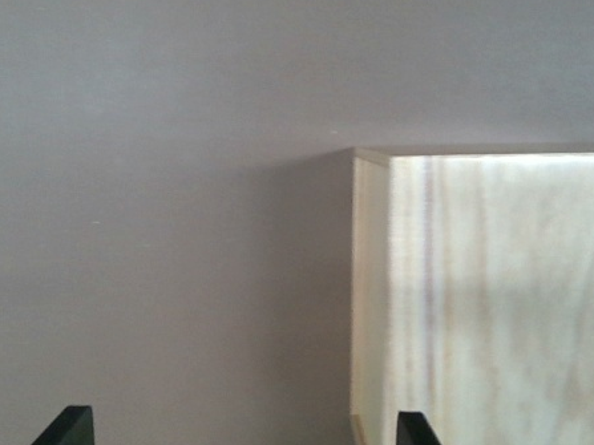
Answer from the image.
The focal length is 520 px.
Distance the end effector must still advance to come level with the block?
0.247 m

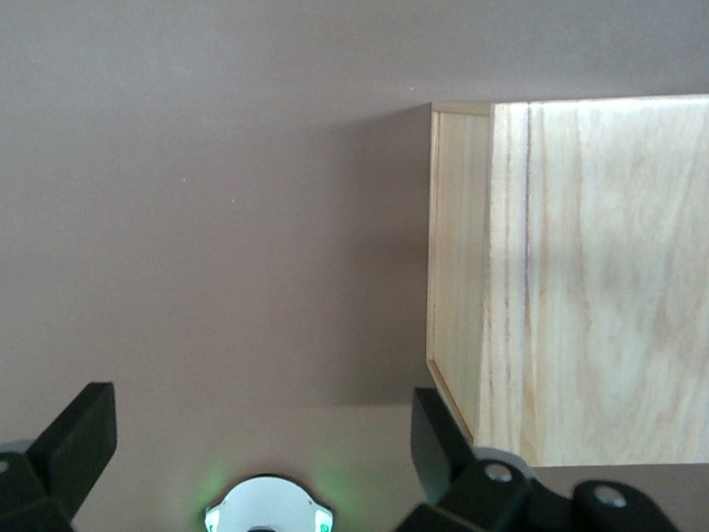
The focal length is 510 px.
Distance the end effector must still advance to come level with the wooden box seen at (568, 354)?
0.285 m

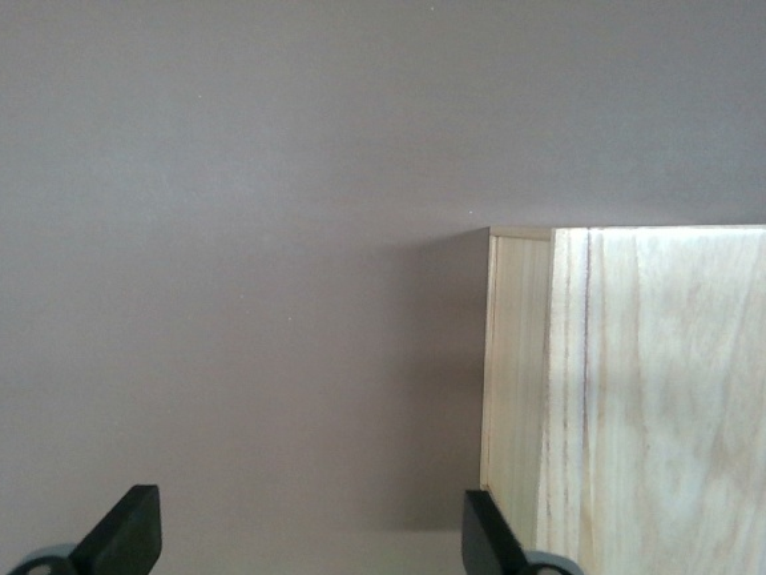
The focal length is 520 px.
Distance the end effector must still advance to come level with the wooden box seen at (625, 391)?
0.284 m

